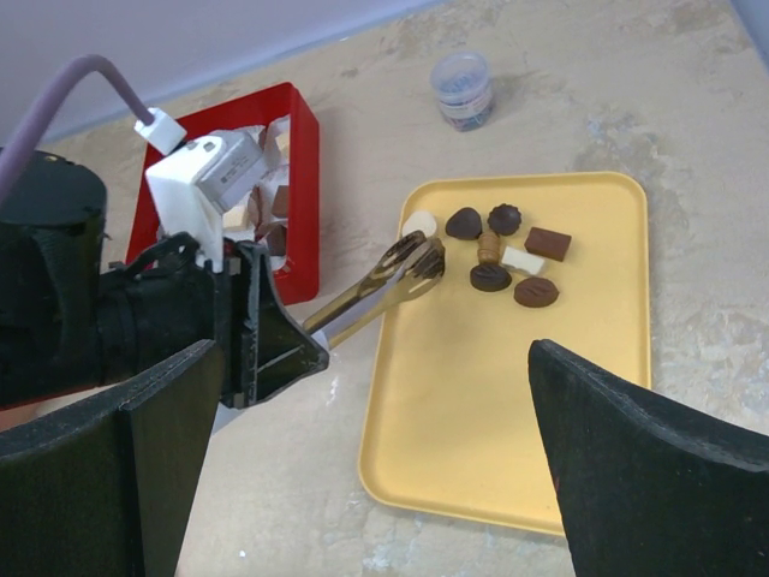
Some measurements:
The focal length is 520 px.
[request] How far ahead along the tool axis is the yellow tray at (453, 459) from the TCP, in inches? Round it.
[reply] Approximately 3 inches
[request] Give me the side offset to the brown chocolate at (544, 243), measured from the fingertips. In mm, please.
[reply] Right by 144 millimeters
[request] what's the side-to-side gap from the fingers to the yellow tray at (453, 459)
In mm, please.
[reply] Right by 61 millimeters
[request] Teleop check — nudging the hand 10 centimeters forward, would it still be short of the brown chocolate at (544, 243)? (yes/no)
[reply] Yes
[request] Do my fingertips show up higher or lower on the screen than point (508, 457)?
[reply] Higher
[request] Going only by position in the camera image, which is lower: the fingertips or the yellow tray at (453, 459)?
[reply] The yellow tray at (453, 459)
